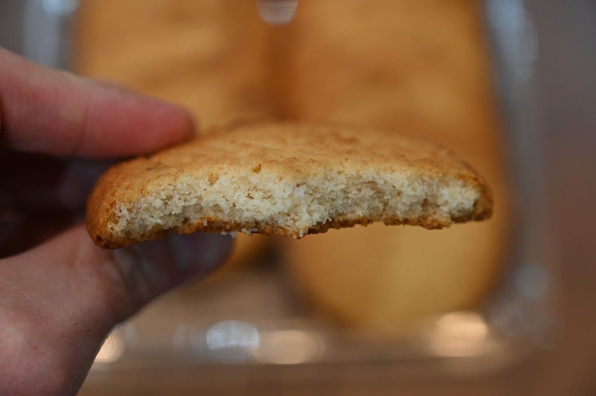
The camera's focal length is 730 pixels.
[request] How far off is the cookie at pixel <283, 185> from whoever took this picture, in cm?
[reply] 11.3 centimeters
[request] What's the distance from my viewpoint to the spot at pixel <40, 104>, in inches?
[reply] 5.1 inches
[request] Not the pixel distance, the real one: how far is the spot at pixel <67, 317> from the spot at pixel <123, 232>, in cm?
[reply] 1.7 centimeters
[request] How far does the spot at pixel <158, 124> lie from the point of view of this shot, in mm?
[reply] 144 millimeters
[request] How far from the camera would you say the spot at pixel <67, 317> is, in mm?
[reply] 119 millimeters
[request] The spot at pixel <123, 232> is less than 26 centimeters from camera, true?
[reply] Yes
